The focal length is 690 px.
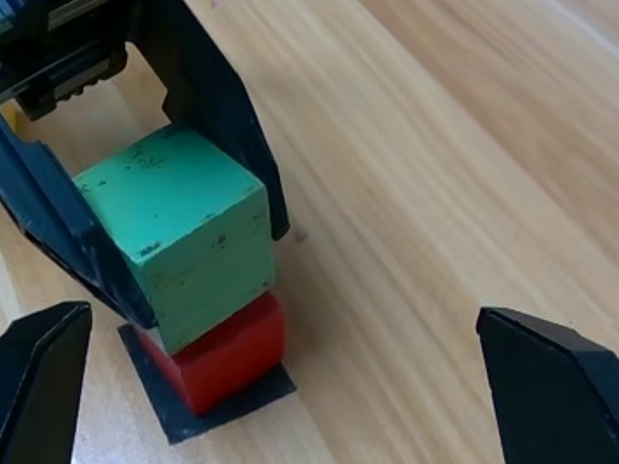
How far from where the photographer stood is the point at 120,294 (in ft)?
0.557

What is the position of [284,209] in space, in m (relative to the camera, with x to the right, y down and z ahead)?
(-0.008, -0.006, 0.201)

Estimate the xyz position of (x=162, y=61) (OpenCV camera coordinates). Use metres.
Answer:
(-0.043, -0.050, 0.204)

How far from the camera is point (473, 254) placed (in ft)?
0.914

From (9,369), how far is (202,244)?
90 millimetres

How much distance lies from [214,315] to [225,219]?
0.114 ft

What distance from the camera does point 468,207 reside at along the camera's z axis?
29.3 centimetres

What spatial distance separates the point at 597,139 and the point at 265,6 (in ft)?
0.581

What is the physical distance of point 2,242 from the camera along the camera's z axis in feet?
0.913

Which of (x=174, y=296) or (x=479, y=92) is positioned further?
(x=479, y=92)

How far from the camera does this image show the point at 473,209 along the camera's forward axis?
0.959 ft

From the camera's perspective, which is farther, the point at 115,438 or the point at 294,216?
the point at 294,216

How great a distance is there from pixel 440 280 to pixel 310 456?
0.284ft

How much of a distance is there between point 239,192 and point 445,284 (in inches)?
4.56

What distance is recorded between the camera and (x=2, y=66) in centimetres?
18.0

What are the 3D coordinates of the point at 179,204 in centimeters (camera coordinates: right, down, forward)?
(-3.4, -0.7, 18.1)

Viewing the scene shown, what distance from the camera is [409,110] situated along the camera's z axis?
32.7 cm

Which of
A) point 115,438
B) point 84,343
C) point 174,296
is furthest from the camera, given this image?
point 115,438

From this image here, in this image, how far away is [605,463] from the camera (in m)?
0.091

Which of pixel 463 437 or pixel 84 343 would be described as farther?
pixel 463 437

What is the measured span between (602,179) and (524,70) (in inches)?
2.83

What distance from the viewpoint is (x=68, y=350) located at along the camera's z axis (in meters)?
0.109

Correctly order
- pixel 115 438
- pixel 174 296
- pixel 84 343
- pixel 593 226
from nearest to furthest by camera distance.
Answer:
pixel 84 343 → pixel 174 296 → pixel 115 438 → pixel 593 226
